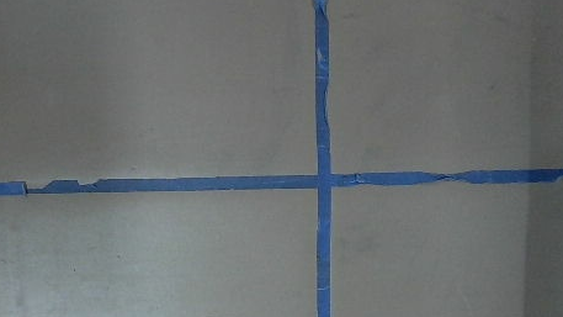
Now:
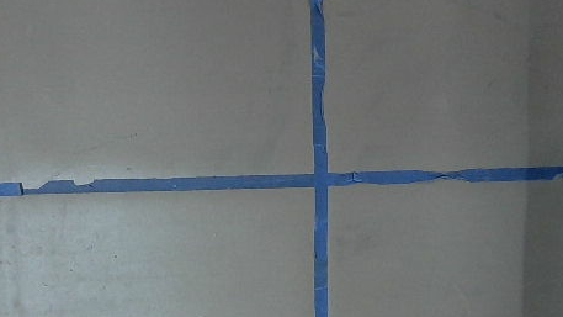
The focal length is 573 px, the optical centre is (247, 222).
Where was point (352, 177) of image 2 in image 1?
[355, 178]
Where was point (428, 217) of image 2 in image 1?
[430, 219]
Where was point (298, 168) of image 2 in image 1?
[302, 169]
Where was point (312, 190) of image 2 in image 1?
[315, 191]
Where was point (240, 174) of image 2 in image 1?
[244, 175]
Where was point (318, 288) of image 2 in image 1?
[320, 288]
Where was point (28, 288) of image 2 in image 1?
[32, 287]
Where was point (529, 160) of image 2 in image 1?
[531, 163]
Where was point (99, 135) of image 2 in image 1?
[103, 135]
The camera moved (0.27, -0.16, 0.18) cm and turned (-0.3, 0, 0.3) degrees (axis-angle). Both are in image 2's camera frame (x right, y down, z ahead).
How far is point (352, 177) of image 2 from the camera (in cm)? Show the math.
Same point in image 1: (355, 178)
Lens distortion: small
Corrected for the turn = (355, 178) rotated by (0.3, 0, -0.3) degrees = (355, 174)
Parallax in x = 355 − 352 = 3 px, too small to triangulate
Estimated depth ≈ 43.5 cm
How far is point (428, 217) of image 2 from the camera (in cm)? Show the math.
Same point in image 1: (430, 219)
Lens distortion: small
Corrected for the turn = (430, 219) rotated by (0.3, 0, -0.3) degrees = (430, 215)
Parallax in x = 430 − 428 = 2 px, too small to triangulate
Estimated depth ≈ 43.8 cm
